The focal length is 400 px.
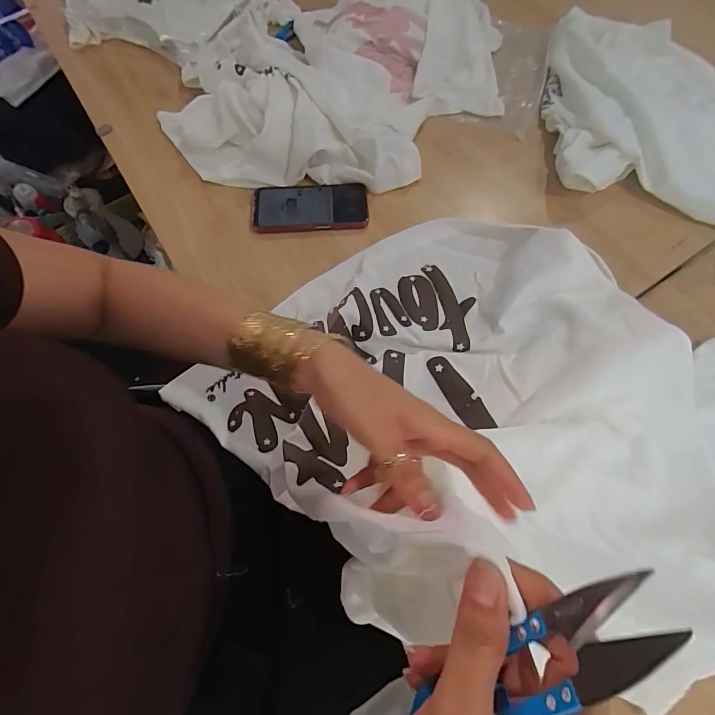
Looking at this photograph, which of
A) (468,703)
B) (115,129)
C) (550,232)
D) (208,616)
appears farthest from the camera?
(115,129)

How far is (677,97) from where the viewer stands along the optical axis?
0.56m

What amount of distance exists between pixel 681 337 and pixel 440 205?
33.3cm

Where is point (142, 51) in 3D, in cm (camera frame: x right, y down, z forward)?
(-40.3, -57.8, 70.3)

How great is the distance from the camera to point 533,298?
18.30 inches

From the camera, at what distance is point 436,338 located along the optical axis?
0.48 m

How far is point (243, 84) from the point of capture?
1.866ft

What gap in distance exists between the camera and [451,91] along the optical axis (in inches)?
24.19

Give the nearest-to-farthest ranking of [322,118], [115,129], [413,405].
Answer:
[413,405] → [322,118] → [115,129]

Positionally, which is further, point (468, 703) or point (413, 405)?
point (413, 405)

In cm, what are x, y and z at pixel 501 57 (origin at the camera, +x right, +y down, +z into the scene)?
(25.3, -53.1, 66.8)

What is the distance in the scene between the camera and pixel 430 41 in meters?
0.62

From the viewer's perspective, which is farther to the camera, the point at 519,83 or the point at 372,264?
the point at 519,83

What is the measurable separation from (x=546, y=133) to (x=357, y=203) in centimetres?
33.7

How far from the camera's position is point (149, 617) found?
0.872 ft

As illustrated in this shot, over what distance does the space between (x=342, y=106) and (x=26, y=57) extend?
933 millimetres

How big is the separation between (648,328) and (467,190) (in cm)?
30.2

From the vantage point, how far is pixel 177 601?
0.963ft

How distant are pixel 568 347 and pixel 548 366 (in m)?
0.03

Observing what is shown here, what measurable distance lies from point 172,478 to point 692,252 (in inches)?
26.57

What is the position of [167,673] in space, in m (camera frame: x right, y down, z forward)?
(-0.121, 0.200, 0.267)

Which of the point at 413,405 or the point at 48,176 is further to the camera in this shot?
the point at 48,176

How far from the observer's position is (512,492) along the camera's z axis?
0.855 ft
